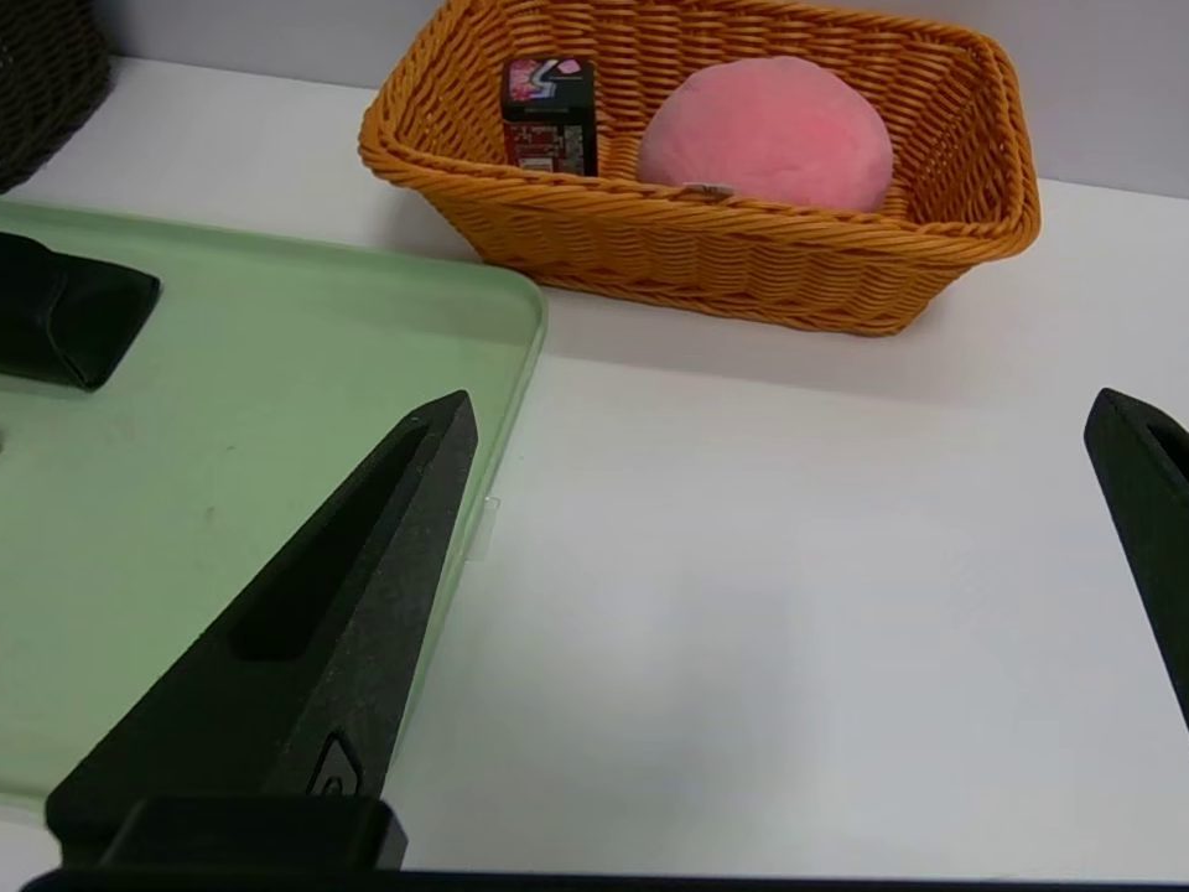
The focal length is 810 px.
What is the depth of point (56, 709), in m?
0.268
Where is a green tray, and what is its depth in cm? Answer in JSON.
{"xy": [219, 471], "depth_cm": 33.0}
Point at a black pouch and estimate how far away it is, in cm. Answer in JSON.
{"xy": [8, 311], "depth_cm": 33.0}
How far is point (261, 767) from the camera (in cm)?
6.8
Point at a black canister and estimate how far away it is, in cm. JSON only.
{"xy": [550, 110], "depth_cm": 34.5}
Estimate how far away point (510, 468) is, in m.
0.343
